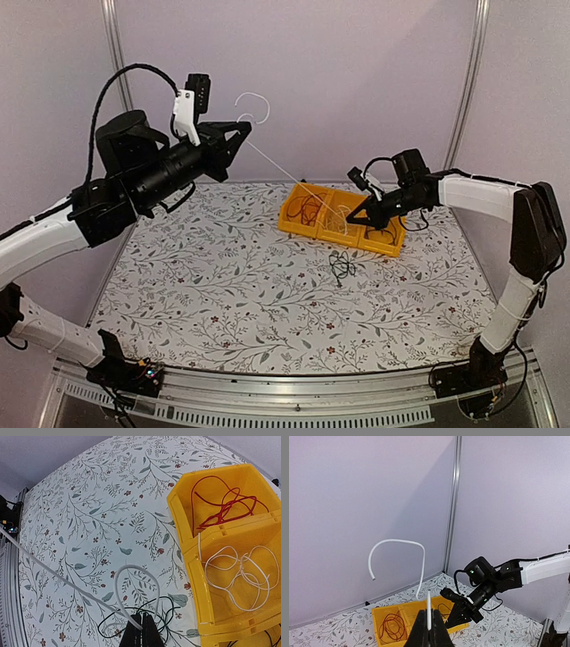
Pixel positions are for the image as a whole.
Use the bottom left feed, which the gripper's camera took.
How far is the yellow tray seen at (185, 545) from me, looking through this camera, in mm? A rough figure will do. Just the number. 230
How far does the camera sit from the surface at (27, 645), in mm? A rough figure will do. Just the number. 248
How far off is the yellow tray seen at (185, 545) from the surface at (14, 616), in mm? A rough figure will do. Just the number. 447
